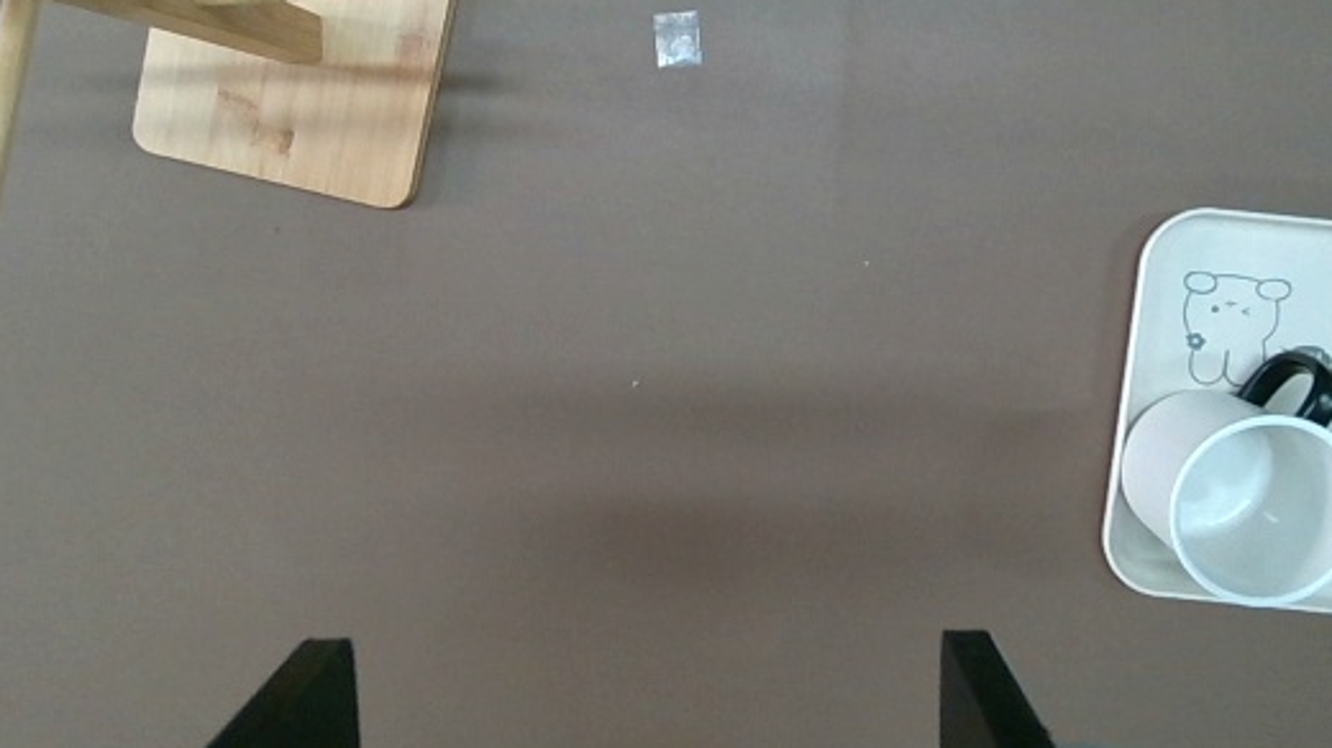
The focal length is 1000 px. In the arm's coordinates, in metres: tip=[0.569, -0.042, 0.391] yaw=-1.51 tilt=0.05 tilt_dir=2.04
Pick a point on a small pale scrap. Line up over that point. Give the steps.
Small pale scrap: at (680, 39)
Spot straight below the gripper: (731, 318)
Gap right in the image ≈ -0.026 m
Gap up in the image ≈ 0.155 m
Image right, in the arm's axes = (cos(yaw), sin(yaw)) = (cos(-1.51), sin(-1.51)) = (0.061, -0.998)
Image up, in the arm's axes = (-sin(yaw), cos(yaw)) = (0.998, 0.061)
Move = gap right × image right + gap up × image up = -0.026 × (0.061, -0.998) + 0.155 × (0.998, 0.061) = (0.153, 0.035) m
New position = tip + move = (0.569, -0.042) + (0.153, 0.035) = (0.722, -0.007) m
Length of the move = √(0.153² + 0.035²) = 0.157 m
Lined up before moving (within 0.02 m)? 0.157 ≥ 0.02, so no
